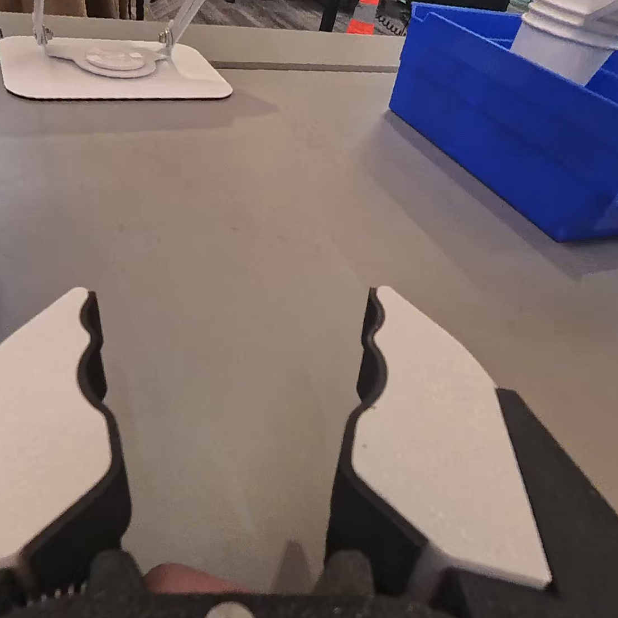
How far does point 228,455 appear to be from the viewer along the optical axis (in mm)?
191

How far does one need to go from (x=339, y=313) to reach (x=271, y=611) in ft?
0.759

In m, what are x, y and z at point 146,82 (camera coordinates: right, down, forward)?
(-0.172, -0.236, 0.452)

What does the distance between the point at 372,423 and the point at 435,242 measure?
0.992 ft

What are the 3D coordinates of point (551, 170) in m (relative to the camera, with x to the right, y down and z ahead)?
(0.187, -0.109, 0.397)

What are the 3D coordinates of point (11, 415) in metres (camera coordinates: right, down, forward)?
(-0.054, 0.019, 0.073)

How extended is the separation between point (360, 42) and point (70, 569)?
2.779 feet

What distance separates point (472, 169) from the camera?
0.467 metres

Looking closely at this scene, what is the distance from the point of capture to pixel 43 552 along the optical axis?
56 mm

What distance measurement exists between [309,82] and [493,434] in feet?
1.896

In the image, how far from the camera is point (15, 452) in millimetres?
67

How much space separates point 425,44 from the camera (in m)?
0.485

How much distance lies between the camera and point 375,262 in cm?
32.5

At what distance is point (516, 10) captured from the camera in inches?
188.92

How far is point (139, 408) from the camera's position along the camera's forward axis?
19.5cm

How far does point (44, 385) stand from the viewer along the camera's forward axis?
0.080m

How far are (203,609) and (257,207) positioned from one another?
313 mm
